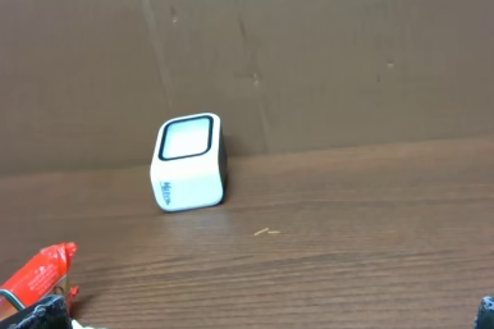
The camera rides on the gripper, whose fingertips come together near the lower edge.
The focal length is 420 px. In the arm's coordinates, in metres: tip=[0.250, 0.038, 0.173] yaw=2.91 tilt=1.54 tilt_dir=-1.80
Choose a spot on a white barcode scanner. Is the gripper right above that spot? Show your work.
White barcode scanner: pixel (190, 160)
Spot straight below the gripper: below the picture
Error right in the picture ≈ -0.126 m
Error up in the picture ≈ 0.405 m
Picture right, in the arm's axes = (cos(yaw), sin(yaw)) = (cos(2.91), sin(2.91)) = (-0.973, 0.230)
Picture up, in the arm's axes = (-sin(yaw), cos(yaw)) = (-0.230, -0.973)
Move = error right * picture right + error up * picture up = -0.126 * (-0.973, 0.230) + 0.405 * (-0.230, -0.973) = (0.029, -0.423) m
Target = tip + move = (0.250, 0.038) + (0.029, -0.423) = (0.279, -0.385) m
Distance to move = sqrt(0.029^2 + (-0.423)^2) = 0.424 m
Lined up (within 0.02 m)? 0.424 >= 0.02, so no
